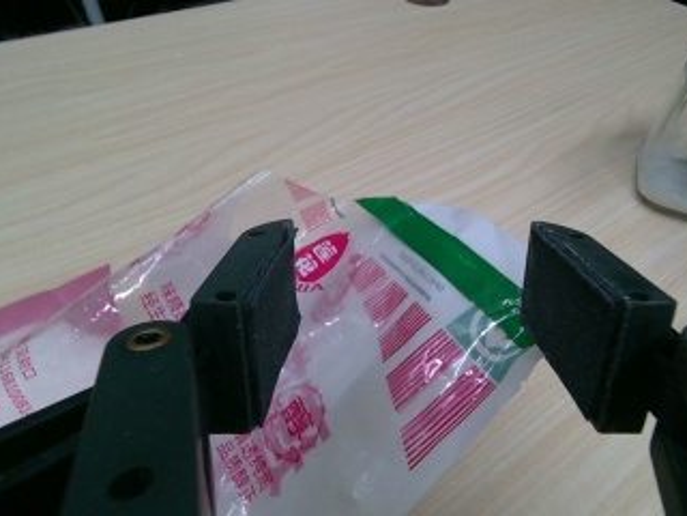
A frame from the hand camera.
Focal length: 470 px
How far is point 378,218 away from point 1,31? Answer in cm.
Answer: That's roughly 148.9 centimetres.
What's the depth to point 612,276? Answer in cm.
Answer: Close to 7.5 centimetres.
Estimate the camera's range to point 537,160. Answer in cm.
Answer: Maybe 29.2 centimetres.
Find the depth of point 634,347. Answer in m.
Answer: Depth: 0.069 metres.
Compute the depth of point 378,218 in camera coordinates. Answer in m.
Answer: Looks like 0.160 metres.
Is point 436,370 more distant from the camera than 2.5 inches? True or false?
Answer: True
